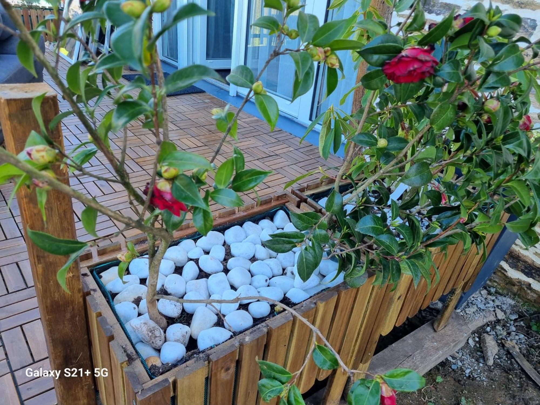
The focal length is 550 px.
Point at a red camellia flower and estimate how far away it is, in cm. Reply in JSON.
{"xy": [410, 66], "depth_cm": 80.0}
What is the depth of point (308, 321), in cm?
105.8
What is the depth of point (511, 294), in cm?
192.4
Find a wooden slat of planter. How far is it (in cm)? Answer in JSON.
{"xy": [323, 327], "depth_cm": 111.1}
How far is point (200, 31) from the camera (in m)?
3.670
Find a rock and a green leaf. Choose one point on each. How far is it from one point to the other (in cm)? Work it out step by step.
Rock: at (212, 337), depth ≈ 101.9 cm
Green leaf: at (54, 243), depth ≈ 76.0 cm
Difference in the image plane ≈ 27.3 cm
Depth difference = 101.9 - 76.0 = 25.9 cm
Total distance = sqrt(difference in the image plane^2 + depth difference^2) = sqrt(27.3^2 + 25.9^2) = 37.6 cm
